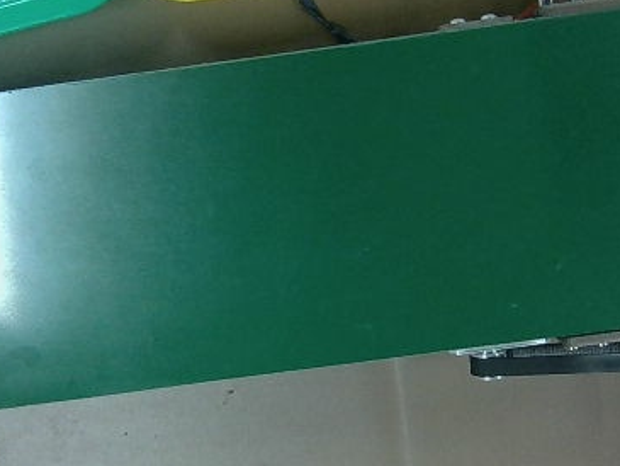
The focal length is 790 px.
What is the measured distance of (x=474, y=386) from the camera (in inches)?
17.87

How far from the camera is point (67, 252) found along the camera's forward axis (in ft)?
1.230

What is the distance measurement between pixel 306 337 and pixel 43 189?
0.462 ft

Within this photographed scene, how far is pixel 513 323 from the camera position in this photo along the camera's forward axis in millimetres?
373

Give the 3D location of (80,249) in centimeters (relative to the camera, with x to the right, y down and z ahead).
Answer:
(-10.8, 0.8, 37.4)

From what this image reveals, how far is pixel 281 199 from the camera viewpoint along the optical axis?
369 millimetres

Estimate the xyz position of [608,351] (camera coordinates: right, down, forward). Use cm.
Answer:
(15.0, 5.9, 38.7)

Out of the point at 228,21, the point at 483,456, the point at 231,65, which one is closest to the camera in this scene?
the point at 231,65

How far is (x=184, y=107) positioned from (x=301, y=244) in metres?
0.082

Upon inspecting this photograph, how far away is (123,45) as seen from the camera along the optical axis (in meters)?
0.433

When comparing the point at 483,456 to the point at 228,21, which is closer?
the point at 228,21

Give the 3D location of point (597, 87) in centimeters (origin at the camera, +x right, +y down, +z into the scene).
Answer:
(13.1, -6.6, 35.8)

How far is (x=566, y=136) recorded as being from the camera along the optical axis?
1.186 feet

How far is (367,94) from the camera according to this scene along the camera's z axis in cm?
36.2

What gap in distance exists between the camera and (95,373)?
38.1 cm

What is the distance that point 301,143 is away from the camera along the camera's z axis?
14.39 inches

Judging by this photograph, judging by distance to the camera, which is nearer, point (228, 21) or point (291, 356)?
point (291, 356)

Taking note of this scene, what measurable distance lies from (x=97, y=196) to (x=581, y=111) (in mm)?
227

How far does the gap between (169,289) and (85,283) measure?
0.039 meters

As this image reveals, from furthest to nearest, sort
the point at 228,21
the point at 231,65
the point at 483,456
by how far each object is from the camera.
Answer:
the point at 483,456 → the point at 228,21 → the point at 231,65

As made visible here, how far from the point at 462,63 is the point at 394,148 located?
49mm

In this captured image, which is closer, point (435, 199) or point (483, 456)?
point (435, 199)

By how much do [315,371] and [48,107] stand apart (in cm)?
20.4
